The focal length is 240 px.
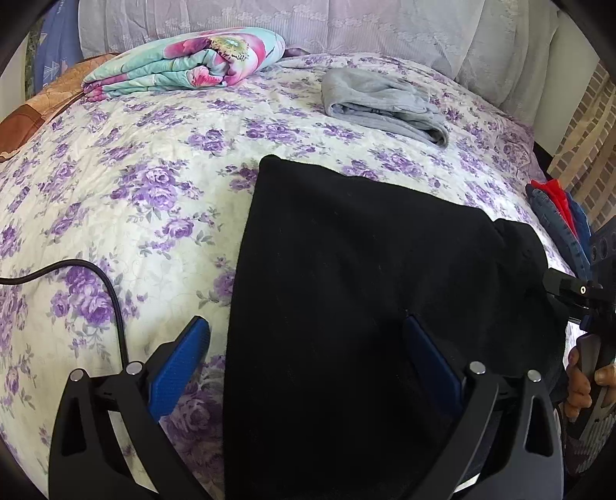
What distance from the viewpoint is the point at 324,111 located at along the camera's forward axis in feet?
1.09

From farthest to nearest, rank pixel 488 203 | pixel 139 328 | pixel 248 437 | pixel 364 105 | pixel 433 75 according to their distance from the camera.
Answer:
pixel 433 75 > pixel 364 105 > pixel 488 203 > pixel 139 328 > pixel 248 437

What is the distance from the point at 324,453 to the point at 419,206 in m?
0.16

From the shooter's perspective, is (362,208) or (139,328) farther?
(362,208)

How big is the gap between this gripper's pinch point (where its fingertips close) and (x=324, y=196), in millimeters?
71

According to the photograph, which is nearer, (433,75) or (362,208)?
(362,208)

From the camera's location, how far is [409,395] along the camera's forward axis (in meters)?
0.09

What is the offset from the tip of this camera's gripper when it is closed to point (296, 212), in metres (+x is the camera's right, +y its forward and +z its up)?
(-0.005, 0.000, 0.058)

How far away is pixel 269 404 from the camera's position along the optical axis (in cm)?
7.9

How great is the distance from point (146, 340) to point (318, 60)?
0.74m

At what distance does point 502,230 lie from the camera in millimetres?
158

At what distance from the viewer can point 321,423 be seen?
0.08m

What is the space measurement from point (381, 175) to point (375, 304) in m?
0.17

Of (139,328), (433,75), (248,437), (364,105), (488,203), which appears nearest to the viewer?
(248,437)

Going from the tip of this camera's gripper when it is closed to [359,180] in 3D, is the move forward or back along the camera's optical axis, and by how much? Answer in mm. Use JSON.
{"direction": "forward", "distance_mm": 33}

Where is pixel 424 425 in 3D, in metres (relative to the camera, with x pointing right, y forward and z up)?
(0.057, 0.080, -0.082)

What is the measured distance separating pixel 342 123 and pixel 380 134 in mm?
58

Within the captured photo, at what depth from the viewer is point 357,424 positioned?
3.11 inches

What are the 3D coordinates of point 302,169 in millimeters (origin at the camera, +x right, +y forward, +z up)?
(-2, 158, 59)

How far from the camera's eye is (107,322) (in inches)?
3.24

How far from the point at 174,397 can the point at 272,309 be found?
5.6cm

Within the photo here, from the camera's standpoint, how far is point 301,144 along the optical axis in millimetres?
239

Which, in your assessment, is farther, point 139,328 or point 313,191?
point 313,191

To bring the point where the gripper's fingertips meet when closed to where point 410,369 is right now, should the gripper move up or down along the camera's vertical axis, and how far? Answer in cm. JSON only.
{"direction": "down", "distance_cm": 2.1}

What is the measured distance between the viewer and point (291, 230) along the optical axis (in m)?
0.12

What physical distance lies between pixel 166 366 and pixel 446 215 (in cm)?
18.4

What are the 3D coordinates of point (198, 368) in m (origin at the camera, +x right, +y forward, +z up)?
(-0.051, 0.095, -0.055)
